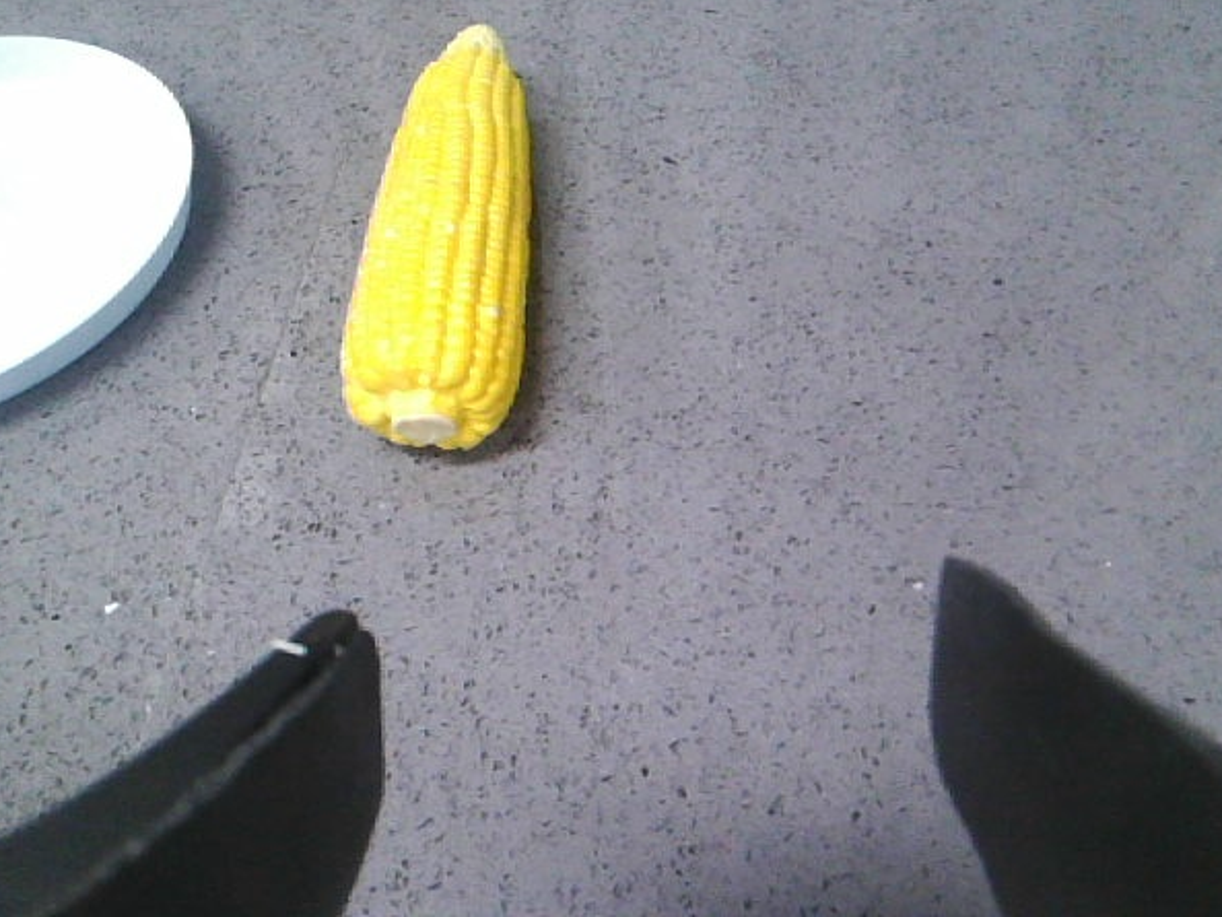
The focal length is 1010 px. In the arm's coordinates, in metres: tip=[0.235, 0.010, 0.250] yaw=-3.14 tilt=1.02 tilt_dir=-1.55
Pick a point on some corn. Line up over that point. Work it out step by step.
Corn: pixel (435, 314)
Going straight down, the gripper lands: below the image
Gap right in the image: about -0.066 m
Gap up in the image: about 0.146 m
Image right, in the arm's axes = (cos(yaw), sin(yaw)) = (cos(-3.14), sin(-3.14)) = (-1.000, -0.002)
Image up, in the arm's axes = (-sin(yaw), cos(yaw)) = (0.002, -1.000)
Move = gap right * image right + gap up * image up = -0.066 * (-1.000, -0.002) + 0.146 * (0.002, -1.000) = (0.066, -0.146) m
New position = tip + move = (0.235, 0.010) + (0.066, -0.146) = (0.301, -0.136) m
Distance to move = sqrt(0.066^2 + (-0.146)^2) = 0.160 m
Lined up before moving (within 0.02 m)? 0.160 >= 0.02, so no
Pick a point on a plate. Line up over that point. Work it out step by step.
Plate: pixel (87, 132)
Going straight down, the gripper lands: below the image
Gap right in the image: about -0.220 m
Gap up in the image: about 0.273 m
Image right, in the arm's axes = (cos(yaw), sin(yaw)) = (cos(-3.14), sin(-3.14)) = (-1.000, -0.002)
Image up, in the arm's axes = (-sin(yaw), cos(yaw)) = (0.002, -1.000)
Move = gap right * image right + gap up * image up = -0.220 * (-1.000, -0.002) + 0.273 * (0.002, -1.000) = (0.221, -0.273) m
New position = tip + move = (0.235, 0.010) + (0.221, -0.273) = (0.456, -0.263) m
Distance to move = sqrt(0.221^2 + (-0.273)^2) = 0.351 m
Lined up before moving (within 0.02 m)? 0.351 >= 0.02, so no
